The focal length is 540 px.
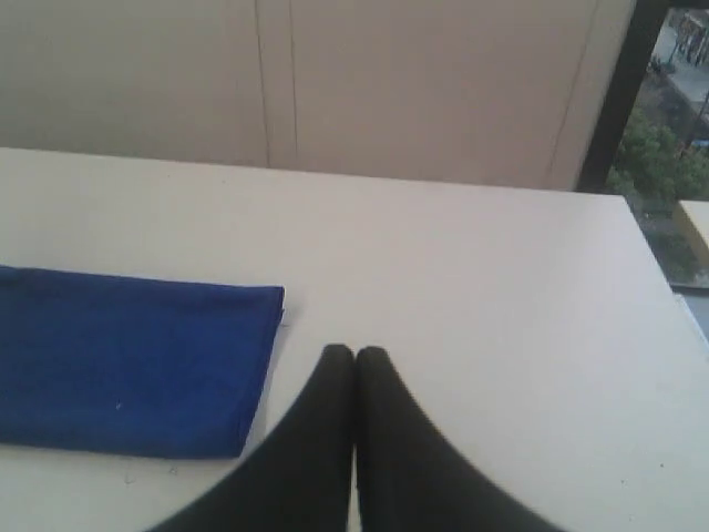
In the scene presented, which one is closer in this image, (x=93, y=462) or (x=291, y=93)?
(x=93, y=462)

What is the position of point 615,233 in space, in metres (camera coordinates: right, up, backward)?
(0.305, 0.011, -0.639)

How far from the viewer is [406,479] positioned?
7.0cm

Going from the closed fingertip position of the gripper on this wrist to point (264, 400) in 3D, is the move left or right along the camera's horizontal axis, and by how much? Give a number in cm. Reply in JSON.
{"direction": "left", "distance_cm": 7.2}

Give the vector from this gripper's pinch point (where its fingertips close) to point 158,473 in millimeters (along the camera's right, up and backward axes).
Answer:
(-140, -135, -278)

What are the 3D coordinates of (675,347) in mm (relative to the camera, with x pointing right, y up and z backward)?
(293, -96, -502)

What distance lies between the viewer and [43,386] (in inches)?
17.51

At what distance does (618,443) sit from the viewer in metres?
0.423

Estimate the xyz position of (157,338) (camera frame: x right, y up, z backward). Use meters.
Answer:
(-0.173, -0.085, -0.486)

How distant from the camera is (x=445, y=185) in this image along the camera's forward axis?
71.7 centimetres

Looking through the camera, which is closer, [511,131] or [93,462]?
[93,462]

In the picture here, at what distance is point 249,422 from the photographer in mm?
424

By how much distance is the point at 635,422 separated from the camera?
1.437 feet

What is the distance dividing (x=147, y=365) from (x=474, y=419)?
27.4 cm

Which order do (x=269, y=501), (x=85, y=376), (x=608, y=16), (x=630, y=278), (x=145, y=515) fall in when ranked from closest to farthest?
(x=269, y=501)
(x=145, y=515)
(x=85, y=376)
(x=630, y=278)
(x=608, y=16)

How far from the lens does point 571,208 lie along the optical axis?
0.678 metres

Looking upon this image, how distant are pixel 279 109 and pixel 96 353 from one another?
60.0 cm

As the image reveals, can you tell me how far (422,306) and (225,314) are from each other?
0.190 m

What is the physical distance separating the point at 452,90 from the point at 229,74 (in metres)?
0.382

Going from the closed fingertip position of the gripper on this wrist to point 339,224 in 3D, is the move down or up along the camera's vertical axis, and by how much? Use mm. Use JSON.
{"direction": "up", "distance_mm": 53}

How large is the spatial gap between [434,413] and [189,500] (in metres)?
0.193

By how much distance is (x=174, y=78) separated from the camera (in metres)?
0.950

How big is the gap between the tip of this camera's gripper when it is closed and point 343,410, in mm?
32

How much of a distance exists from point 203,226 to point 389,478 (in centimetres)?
59.4

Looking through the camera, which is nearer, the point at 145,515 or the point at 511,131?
the point at 145,515

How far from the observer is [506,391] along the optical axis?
459 mm

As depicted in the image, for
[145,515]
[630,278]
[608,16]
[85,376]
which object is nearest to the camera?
[145,515]
